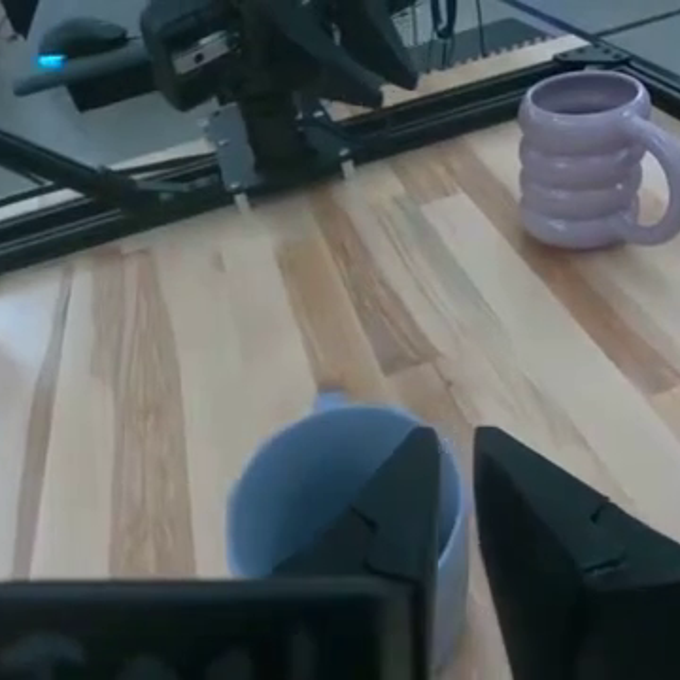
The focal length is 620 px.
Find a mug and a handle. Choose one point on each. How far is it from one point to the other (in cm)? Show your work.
Mug: at (592, 133), depth: about 38.8 cm
Handle: at (646, 235), depth: about 41.2 cm
Difference across the image: about 7.5 cm
Depth difference = 41.2 - 38.8 = 2.4 cm
Total distance = sqrt(difference across the image^2 + depth difference^2) = sqrt(7.5^2 + 2.4^2) = 7.9 cm
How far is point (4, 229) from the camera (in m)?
0.595
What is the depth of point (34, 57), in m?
0.824
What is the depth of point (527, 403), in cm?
36.4
